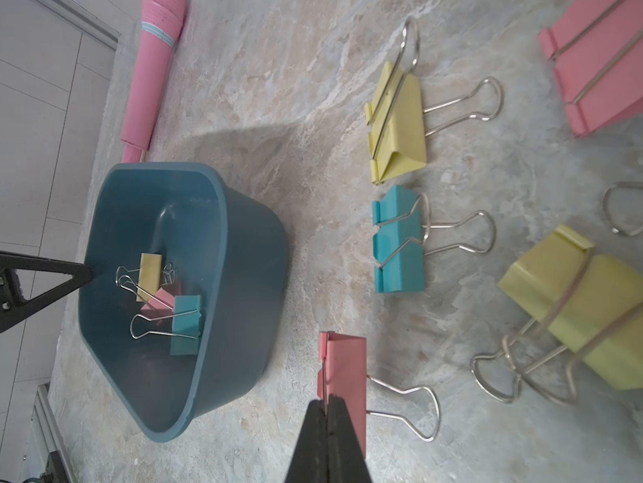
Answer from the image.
Looking at the spot at 324,421 and the spot at 520,192, the camera sits closer to the spot at 324,421.
In camera coordinates, the spot at 176,461 has a depth of 0.257 metres.
The z-distance from the camera to the spot at 414,46 is 0.168 metres.
